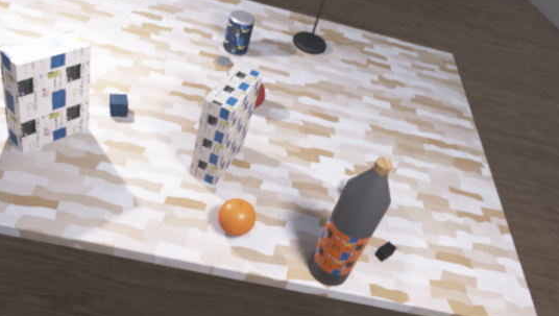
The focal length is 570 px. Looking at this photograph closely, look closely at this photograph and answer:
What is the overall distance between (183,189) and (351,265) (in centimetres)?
40.2

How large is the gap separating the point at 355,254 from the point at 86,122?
0.670 meters

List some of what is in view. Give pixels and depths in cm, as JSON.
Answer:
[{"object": "block", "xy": [385, 251], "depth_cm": 121.5}, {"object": "box", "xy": [224, 123], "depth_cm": 115.0}, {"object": "bottle", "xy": [351, 224], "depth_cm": 102.0}]

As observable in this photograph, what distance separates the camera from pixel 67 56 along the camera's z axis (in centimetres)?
112.5

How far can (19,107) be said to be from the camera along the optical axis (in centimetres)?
111.4

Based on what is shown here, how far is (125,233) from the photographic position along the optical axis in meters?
1.109

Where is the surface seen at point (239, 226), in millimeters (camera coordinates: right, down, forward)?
(-80, 138, 1129)

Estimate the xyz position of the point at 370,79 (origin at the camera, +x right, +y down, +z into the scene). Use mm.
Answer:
(282, -241, 1767)

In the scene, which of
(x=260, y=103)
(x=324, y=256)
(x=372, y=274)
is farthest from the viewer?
(x=260, y=103)

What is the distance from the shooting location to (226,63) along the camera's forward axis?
1614 mm

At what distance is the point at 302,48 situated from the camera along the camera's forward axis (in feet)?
5.821

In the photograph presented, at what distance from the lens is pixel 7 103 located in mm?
1146

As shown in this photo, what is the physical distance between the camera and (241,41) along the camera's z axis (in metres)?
1.637

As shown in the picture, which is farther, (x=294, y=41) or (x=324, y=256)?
(x=294, y=41)

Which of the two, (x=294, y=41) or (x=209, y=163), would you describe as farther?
(x=294, y=41)

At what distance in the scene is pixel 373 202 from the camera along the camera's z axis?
3.238ft

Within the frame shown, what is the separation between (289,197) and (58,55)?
570 mm

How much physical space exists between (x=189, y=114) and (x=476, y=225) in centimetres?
76.4
